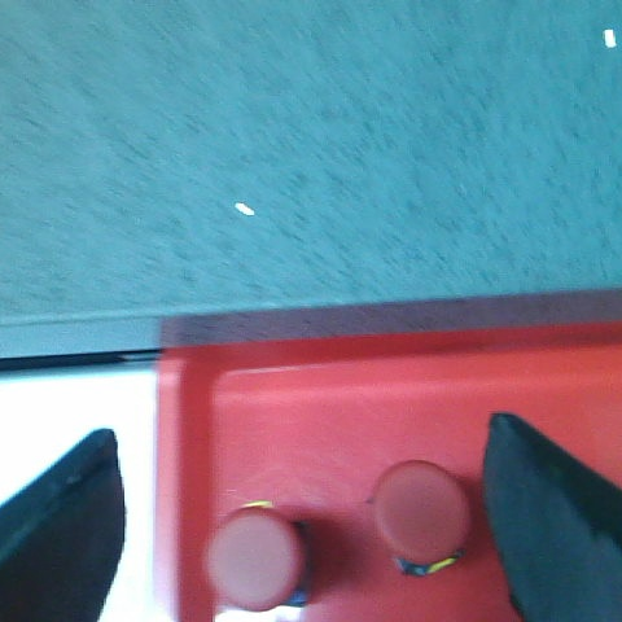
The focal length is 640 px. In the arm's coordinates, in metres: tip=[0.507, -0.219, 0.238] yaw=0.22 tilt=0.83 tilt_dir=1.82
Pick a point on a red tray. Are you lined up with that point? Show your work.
Red tray: pixel (293, 424)
Spot straight below the gripper: (330, 567)
Offset right in the picture ≈ -0.017 m
Offset up in the picture ≈ 0.070 m
Picture right, in the arm's axes = (cos(yaw), sin(yaw)) = (cos(0.22), sin(0.22)) = (0.976, 0.218)
Picture up, in the arm's axes = (-sin(yaw), cos(yaw)) = (-0.218, 0.976)
Move = offset right × picture right + offset up × picture up = -0.017 × (0.976, 0.218) + 0.070 × (-0.218, 0.976) = (-0.032, 0.065) m
Target = tip + move = (0.507, -0.219) + (-0.032, 0.065) = (0.475, -0.154) m
Distance to move = √((-0.032)² + 0.065²) = 0.072 m
Lined up (within 0.02 m)? 0.072 ≥ 0.02, so no
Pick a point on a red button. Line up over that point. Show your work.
Red button: pixel (420, 502)
Spot straight below the gripper: (330, 567)
Offset right in the picture ≈ 0.036 m
Offset up in the picture ≈ 0.016 m
Picture right, in the arm's axes = (cos(yaw), sin(yaw)) = (cos(0.22), sin(0.22)) = (0.976, 0.218)
Picture up, in the arm's axes = (-sin(yaw), cos(yaw)) = (-0.218, 0.976)
Move = offset right × picture right + offset up × picture up = 0.036 × (0.976, 0.218) + 0.016 × (-0.218, 0.976) = (0.032, 0.023) m
Target = tip + move = (0.507, -0.219) + (0.032, 0.023) = (0.539, -0.196) m
Distance to move = √(0.032² + 0.023²) = 0.039 m
Already lined up (within 0.02 m)? 0.039 ≥ 0.02, so no
